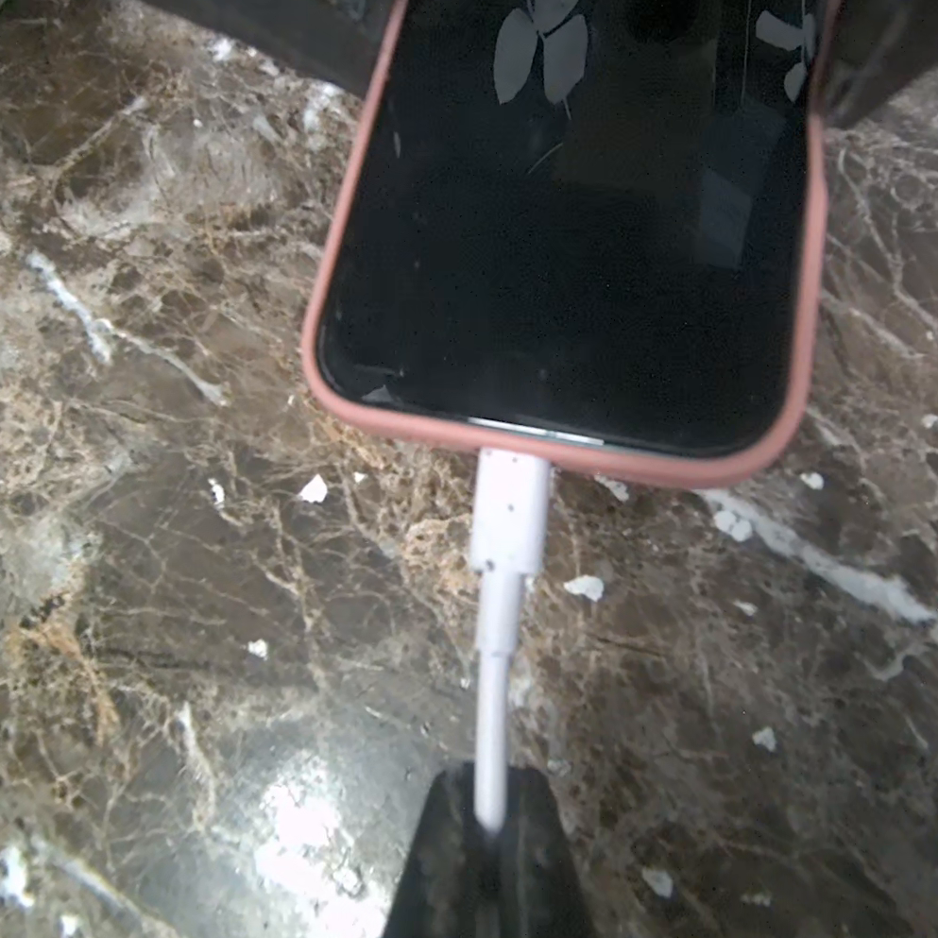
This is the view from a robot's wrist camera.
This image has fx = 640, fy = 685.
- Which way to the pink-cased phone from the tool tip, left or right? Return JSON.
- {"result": "right"}
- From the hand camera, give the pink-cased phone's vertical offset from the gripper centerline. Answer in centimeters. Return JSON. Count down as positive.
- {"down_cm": -4.6}
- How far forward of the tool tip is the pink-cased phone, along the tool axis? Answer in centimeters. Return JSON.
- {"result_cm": 1.2}
